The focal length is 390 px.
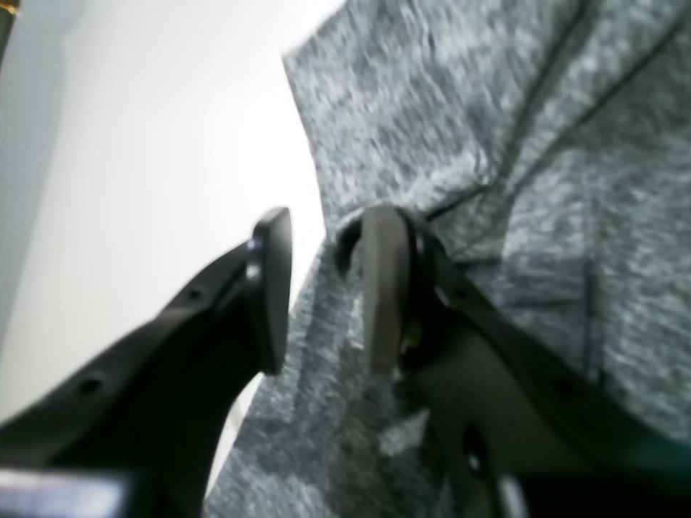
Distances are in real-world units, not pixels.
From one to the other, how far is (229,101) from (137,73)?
4.22 inches

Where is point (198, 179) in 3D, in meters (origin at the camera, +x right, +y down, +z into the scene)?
(-0.076, -0.041, 0.200)

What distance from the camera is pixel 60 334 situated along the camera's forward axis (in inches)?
10.84

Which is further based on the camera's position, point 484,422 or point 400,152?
point 400,152

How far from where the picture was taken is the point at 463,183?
10.4 cm

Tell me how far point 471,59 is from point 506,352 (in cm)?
8.7

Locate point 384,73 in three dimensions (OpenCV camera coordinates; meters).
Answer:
(0.013, -0.063, 0.132)

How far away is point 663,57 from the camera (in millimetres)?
85

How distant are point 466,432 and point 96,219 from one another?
274mm

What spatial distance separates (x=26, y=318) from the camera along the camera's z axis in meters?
0.315

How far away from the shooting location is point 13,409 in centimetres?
31.0

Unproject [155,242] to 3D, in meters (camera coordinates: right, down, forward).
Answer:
(-0.106, -0.009, 0.216)

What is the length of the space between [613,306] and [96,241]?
0.285 m

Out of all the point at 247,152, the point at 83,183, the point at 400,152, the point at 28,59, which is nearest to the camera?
the point at 400,152

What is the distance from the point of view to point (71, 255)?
279mm

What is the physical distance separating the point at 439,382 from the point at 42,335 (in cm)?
32.6

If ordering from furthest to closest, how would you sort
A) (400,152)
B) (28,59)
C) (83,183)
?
1. (28,59)
2. (83,183)
3. (400,152)

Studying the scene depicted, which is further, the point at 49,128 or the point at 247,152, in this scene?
the point at 49,128

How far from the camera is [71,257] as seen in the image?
27.8 centimetres

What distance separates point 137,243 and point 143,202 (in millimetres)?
25

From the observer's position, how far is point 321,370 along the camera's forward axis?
130 mm

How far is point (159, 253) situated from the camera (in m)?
0.213

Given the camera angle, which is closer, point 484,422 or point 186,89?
point 484,422
